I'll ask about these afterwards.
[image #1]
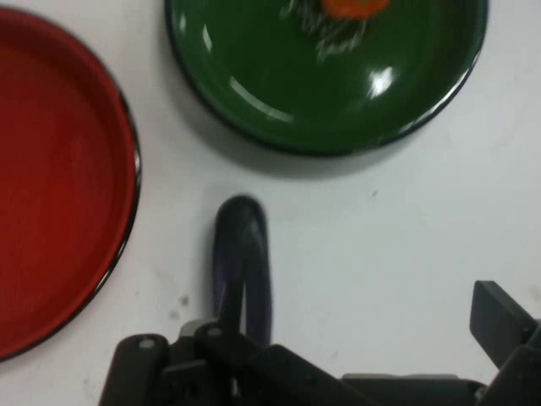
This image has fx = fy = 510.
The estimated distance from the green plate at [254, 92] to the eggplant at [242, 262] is 0.128 m.
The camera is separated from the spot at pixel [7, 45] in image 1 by 0.361 m.
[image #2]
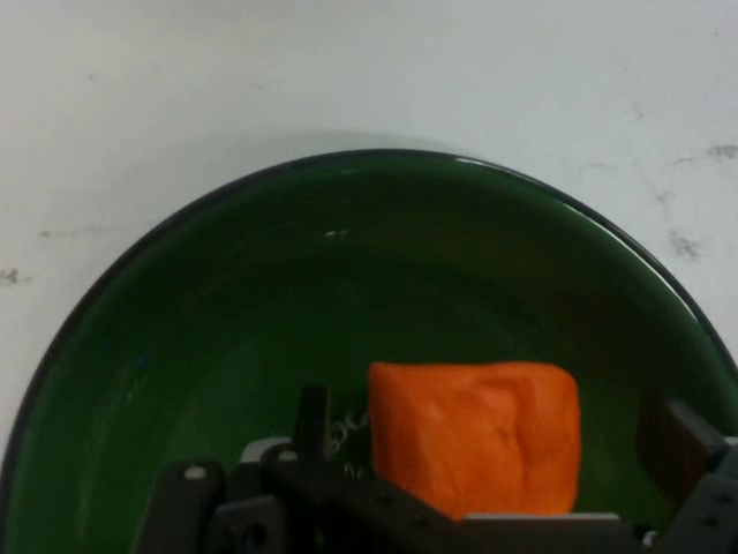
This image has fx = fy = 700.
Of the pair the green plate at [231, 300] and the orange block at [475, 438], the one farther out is the green plate.
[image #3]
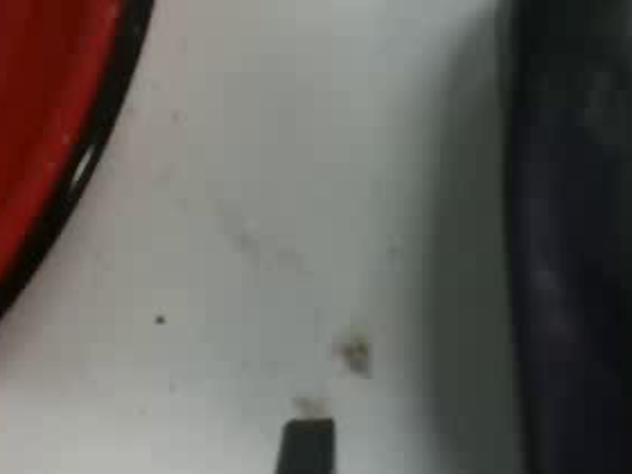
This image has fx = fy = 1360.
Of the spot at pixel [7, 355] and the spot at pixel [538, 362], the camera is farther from the spot at pixel [7, 355].
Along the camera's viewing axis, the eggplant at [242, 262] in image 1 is 0.314 m out.
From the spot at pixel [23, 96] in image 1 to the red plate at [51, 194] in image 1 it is 0.074 m.
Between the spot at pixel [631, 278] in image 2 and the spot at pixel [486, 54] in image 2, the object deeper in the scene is the spot at pixel [486, 54] in image 2.
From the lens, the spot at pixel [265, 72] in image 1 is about 0.371 m away.
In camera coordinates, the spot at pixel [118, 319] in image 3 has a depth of 0.233 m.
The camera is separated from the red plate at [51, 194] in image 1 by 0.358 m.
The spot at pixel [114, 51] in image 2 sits 0.271 m from the camera.
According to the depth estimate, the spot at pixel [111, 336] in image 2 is 0.223 m from the camera.
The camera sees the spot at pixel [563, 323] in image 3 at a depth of 0.188 m.
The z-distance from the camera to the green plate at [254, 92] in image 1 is 0.367 m.
